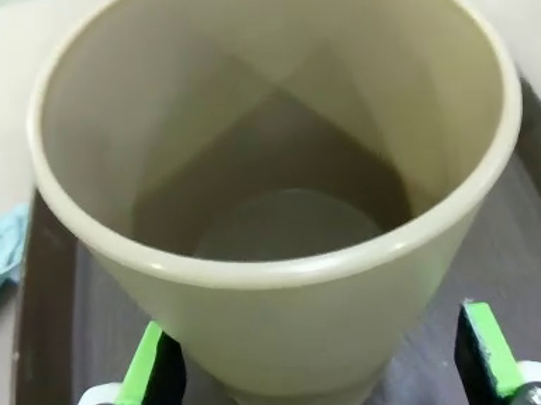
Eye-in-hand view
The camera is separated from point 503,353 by 4.2 inches.
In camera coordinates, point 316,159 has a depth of 5.9 inches.
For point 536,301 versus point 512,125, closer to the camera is point 512,125.
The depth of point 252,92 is 5.3 inches.
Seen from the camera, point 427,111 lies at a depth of 4.4 inches.
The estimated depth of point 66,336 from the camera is 9.0 inches.
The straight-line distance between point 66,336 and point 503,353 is 7.8 inches.
